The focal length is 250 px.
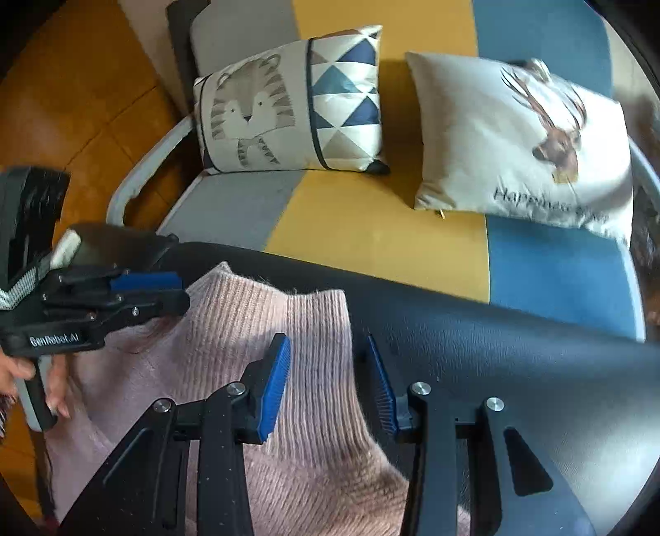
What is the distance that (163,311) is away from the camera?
0.139 metres

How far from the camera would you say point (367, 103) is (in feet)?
1.300

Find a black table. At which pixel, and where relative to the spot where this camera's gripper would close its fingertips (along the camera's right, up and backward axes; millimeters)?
[516, 363], offset (108, -14, 20)

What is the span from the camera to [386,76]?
381 mm

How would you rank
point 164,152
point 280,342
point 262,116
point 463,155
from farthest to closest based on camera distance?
point 164,152
point 262,116
point 463,155
point 280,342

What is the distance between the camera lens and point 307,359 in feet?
0.403

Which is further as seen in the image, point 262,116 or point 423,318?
point 262,116

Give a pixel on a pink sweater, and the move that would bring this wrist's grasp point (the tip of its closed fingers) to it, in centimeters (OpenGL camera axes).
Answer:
(231, 371), offset (-5.0, -1.3, 1.0)

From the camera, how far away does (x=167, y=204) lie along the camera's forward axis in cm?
106.5

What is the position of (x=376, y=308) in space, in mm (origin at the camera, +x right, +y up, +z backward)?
(30, -19, -150)

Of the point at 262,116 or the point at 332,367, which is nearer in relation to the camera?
the point at 332,367

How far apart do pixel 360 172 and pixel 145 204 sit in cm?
104.8

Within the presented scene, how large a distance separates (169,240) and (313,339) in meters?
0.237

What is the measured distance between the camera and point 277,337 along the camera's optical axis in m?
0.118

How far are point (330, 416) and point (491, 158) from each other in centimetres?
40.1

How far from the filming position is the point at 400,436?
6.4cm

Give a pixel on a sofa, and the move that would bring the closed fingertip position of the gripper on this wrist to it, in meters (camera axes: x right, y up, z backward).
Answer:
[371, 223], offset (0.077, 0.126, -0.293)

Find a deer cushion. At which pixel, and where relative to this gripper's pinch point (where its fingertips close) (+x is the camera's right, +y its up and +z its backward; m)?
[524, 140], offset (0.305, 0.244, -0.129)

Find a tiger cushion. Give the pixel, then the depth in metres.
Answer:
(289, 103), 0.415 metres

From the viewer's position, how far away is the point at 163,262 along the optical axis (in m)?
0.230

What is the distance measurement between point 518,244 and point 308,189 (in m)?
0.417

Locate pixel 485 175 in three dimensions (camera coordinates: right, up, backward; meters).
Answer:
(0.249, 0.156, -0.317)
